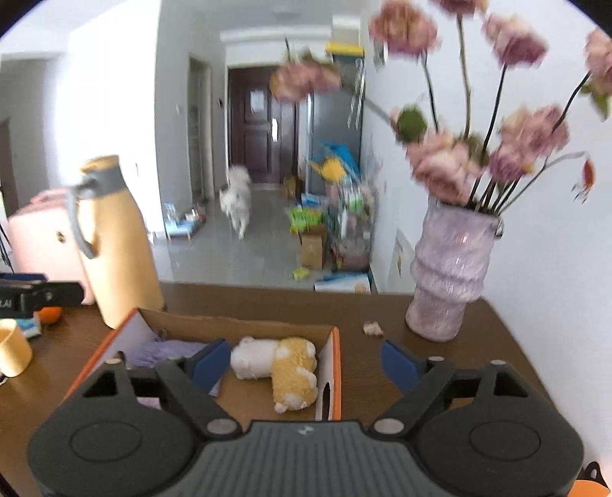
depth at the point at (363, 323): 0.5 metres
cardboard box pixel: (237, 330)
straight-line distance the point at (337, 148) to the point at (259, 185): 2.4 metres
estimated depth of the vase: 0.4 metres
